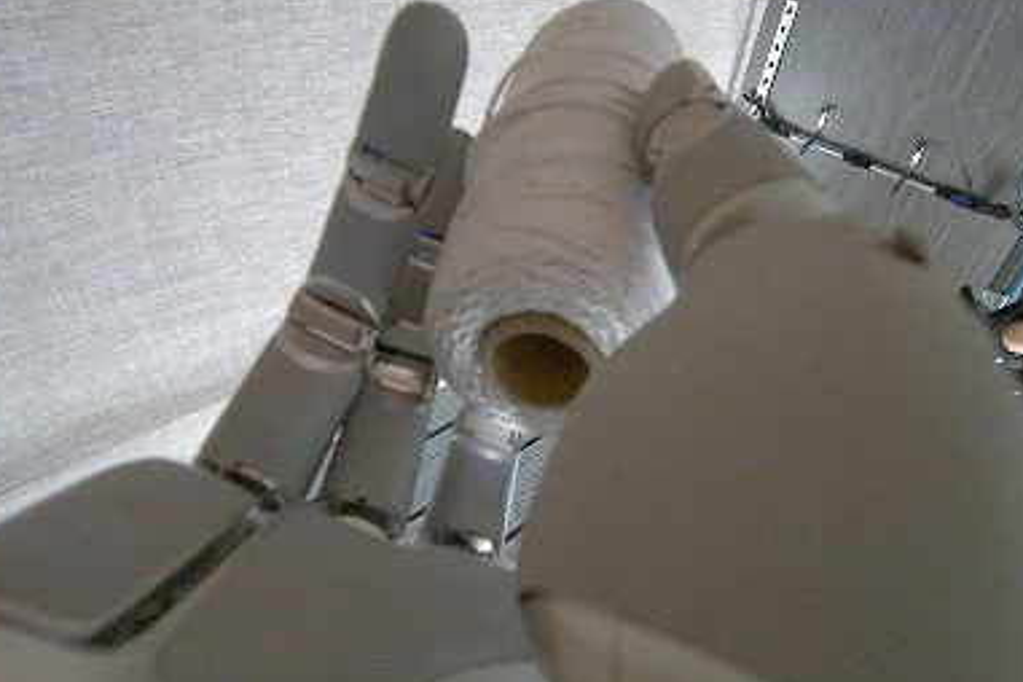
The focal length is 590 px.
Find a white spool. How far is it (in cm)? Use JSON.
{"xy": [554, 285], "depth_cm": 10.3}
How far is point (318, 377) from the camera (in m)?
0.10
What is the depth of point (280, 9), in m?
0.44
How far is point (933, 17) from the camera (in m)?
1.56
